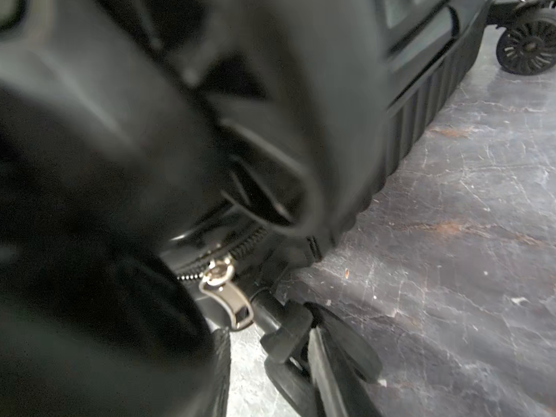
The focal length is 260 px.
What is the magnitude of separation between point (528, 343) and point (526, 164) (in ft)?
0.433

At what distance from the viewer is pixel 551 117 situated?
230 millimetres

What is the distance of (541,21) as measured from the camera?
0.234m

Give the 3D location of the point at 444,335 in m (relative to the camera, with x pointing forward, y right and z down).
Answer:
(0.166, 0.103, 0.073)

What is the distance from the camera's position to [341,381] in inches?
2.87

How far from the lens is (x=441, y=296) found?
0.178 m

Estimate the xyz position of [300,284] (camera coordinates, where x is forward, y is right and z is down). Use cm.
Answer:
(20.8, 1.8, 5.6)

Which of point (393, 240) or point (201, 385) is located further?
point (393, 240)

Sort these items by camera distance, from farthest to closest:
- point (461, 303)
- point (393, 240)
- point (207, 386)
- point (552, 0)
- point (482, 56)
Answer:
point (482, 56), point (552, 0), point (393, 240), point (461, 303), point (207, 386)

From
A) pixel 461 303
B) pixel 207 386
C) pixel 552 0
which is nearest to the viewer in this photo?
pixel 207 386

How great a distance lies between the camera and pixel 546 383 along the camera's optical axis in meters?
0.143

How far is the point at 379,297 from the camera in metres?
0.188

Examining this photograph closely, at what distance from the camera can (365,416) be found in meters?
0.064

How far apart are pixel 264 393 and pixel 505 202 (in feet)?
0.711

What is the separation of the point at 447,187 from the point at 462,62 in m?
0.111

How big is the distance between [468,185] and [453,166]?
2.2cm

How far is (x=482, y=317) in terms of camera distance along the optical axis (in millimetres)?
166

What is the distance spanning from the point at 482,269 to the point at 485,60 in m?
0.242

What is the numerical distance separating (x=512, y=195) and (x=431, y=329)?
0.118m

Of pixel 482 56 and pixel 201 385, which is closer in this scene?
pixel 201 385

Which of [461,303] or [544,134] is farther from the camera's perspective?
[544,134]

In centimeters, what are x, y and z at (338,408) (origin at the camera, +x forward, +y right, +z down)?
(6.6, 1.5, 4.6)

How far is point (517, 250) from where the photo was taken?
18.1cm
